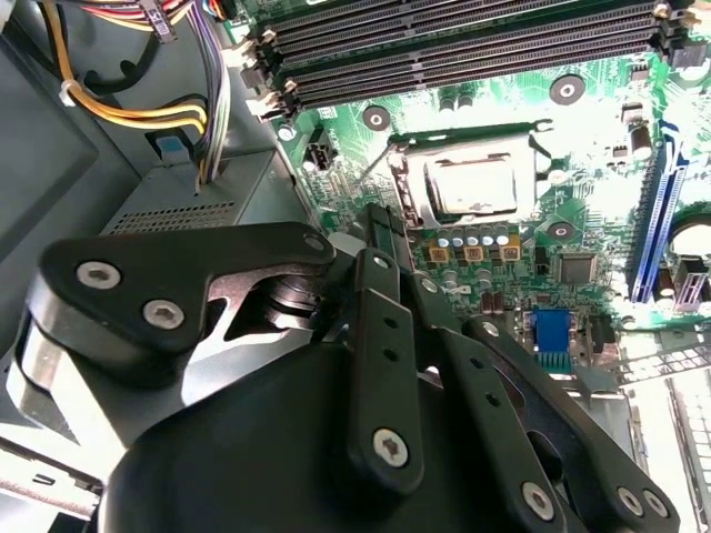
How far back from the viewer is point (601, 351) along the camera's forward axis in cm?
24.7

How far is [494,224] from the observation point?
22.3 centimetres

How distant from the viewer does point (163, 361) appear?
0.072 meters

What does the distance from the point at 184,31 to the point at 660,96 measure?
0.631 feet

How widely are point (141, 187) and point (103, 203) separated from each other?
0.081 ft

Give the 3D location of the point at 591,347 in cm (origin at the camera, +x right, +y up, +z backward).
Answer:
(13.7, -4.8, -25.2)

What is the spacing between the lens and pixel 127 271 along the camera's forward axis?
0.256 feet

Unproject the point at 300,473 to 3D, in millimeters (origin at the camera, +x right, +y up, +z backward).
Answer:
(-8, -30, -62)

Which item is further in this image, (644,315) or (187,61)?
(644,315)

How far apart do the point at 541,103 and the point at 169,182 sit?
0.620 feet

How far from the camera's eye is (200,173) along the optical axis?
0.220 m

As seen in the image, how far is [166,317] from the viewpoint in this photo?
0.244 feet

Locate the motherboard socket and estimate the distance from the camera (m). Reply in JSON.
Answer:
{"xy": [472, 184], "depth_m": 0.199}

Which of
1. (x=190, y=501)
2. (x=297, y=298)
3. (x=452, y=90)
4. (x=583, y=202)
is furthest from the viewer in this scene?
(x=583, y=202)

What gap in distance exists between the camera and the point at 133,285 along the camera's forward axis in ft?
0.250

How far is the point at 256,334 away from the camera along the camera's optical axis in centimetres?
10.6

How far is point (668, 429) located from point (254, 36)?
0.273m

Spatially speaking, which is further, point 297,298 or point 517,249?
point 517,249
